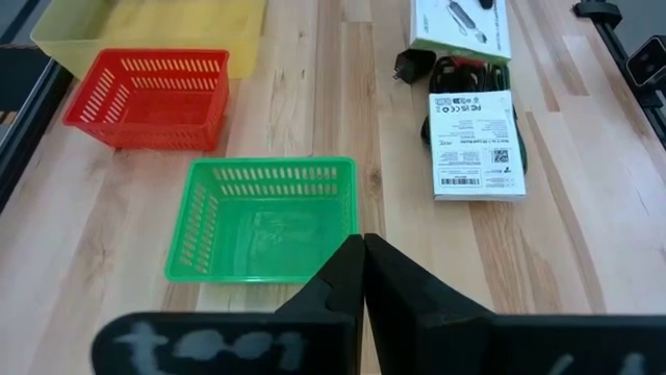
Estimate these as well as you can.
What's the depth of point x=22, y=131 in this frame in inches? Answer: It's roughly 15.2 in from the lens.
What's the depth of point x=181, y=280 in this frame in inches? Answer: Roughly 10.3 in.
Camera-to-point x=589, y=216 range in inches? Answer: About 13.4 in from the camera.
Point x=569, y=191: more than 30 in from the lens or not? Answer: nope
